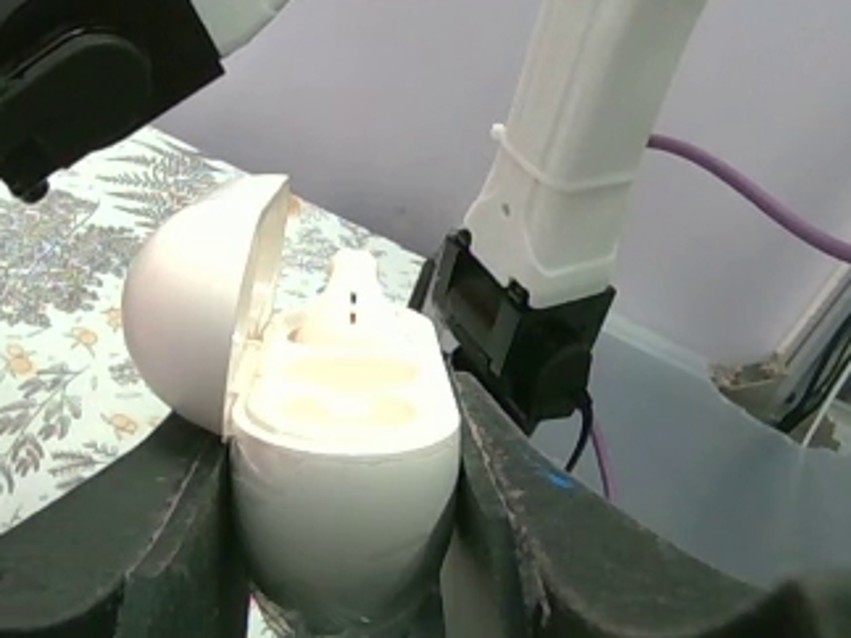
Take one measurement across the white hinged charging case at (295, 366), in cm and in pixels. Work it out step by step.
Real size ≈ 4.9 cm
Opposite edges: (204, 198), (420, 596)
Size in pixels = √((420 - 204)² + (596 - 198)²) = 453 px
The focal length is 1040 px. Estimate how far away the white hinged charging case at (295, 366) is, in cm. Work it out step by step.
Distance from the camera = focal length · real size / size in pixels = 1040 · 4.9 / 453 = 11.2 cm
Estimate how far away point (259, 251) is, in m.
0.116
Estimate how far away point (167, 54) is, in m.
0.302
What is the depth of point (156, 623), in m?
0.069
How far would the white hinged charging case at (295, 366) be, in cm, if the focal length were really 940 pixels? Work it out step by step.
Distance from the camera = focal length · real size / size in pixels = 940 · 4.9 / 453 = 10.2 cm
